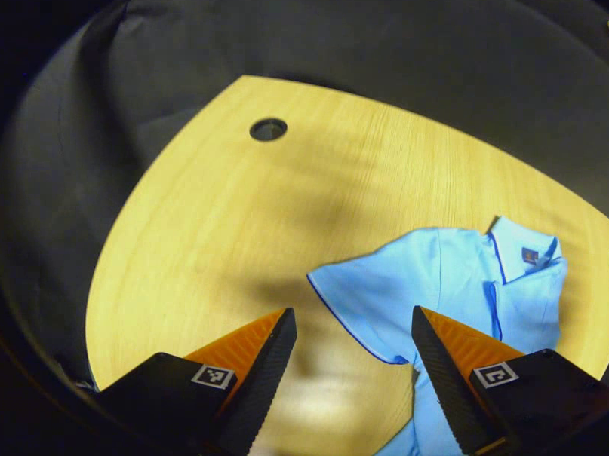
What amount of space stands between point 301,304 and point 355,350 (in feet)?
0.26

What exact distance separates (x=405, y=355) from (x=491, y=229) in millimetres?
212

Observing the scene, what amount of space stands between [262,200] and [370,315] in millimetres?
194

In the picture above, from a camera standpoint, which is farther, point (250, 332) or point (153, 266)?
point (153, 266)

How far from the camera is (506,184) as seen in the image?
0.27 m

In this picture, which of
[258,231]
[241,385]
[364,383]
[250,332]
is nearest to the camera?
[241,385]

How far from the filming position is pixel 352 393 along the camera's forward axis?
0.20 metres

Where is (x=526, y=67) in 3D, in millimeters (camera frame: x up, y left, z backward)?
(234, -262, -132)

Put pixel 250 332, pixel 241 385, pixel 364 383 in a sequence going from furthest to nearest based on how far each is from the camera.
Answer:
pixel 364 383
pixel 250 332
pixel 241 385

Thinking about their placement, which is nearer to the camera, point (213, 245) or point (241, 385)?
point (241, 385)

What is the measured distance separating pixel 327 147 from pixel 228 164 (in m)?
0.14

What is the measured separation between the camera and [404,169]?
0.966ft

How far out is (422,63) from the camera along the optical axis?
0.23 meters

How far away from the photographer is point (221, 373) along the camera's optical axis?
7.6cm

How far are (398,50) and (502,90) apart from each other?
0.16 meters

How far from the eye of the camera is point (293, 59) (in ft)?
1.02

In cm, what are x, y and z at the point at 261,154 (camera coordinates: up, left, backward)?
(11.5, 6.3, -32.0)

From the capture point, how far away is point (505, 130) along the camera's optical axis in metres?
0.25

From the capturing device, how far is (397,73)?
273 mm

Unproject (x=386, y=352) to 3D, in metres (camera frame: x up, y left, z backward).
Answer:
(-0.146, -0.076, -0.205)

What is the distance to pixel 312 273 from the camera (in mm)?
242

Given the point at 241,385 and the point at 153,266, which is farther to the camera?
the point at 153,266

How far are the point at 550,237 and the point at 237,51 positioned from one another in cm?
64.1
